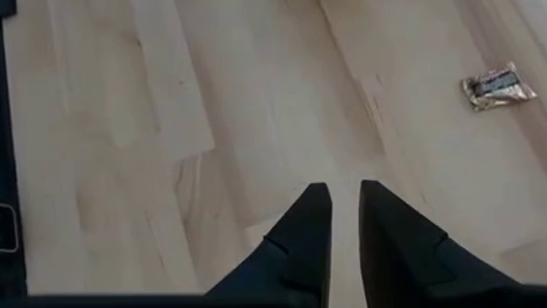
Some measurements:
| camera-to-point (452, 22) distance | 391mm |
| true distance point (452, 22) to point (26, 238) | 438mm |
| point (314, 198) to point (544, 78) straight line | 356mm |
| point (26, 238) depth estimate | 414mm |
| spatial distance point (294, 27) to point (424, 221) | 365mm |
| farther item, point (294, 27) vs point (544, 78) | Point (294, 27) |
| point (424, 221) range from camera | 81mm |
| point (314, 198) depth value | 95mm |
